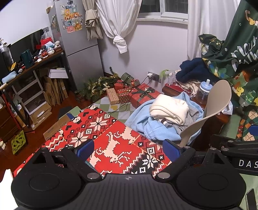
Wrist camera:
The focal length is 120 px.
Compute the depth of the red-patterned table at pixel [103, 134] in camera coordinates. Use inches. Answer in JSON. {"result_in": 22}
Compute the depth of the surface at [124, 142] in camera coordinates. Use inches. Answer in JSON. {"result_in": 20}
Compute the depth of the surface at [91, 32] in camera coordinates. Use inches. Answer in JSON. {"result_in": 48}
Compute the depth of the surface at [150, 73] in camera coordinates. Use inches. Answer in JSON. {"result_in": 51}
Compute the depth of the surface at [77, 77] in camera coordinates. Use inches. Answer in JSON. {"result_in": 61}
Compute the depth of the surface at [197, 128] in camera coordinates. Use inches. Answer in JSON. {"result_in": 13}
